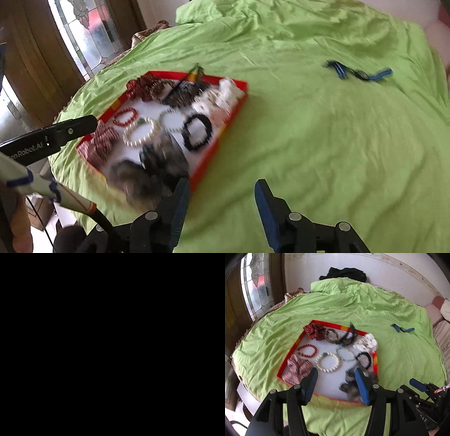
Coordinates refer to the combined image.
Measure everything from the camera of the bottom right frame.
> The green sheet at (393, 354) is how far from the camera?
0.307 m
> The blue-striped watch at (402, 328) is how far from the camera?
0.457 m
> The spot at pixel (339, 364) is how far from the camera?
0.246 m
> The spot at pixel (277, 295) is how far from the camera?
0.729 m
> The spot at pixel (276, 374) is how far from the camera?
0.199 m
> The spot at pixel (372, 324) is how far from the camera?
0.421 m
